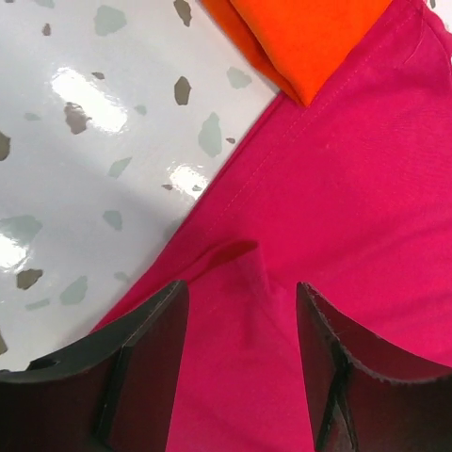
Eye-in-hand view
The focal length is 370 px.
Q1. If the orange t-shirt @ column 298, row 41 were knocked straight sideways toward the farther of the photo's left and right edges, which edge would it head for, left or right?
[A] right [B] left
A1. [B]

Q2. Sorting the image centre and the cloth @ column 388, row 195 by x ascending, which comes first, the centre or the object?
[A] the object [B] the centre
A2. [B]

